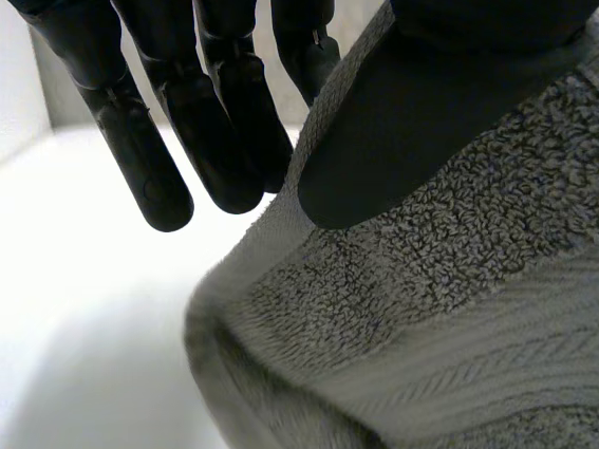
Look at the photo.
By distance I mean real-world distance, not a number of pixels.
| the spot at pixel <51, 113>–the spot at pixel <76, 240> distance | 37 centimeters. |
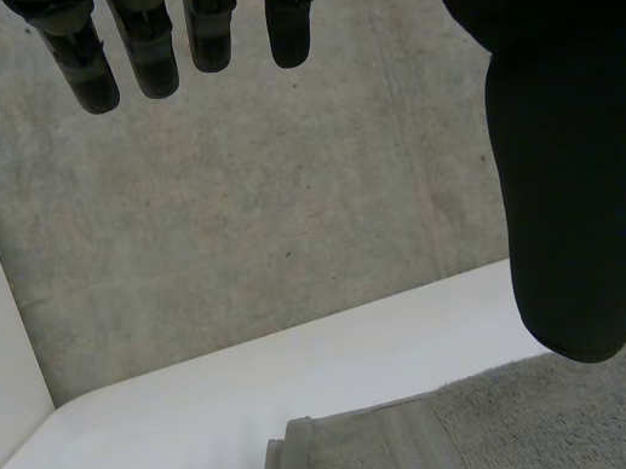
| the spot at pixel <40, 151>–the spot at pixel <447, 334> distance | 54 centimeters. |
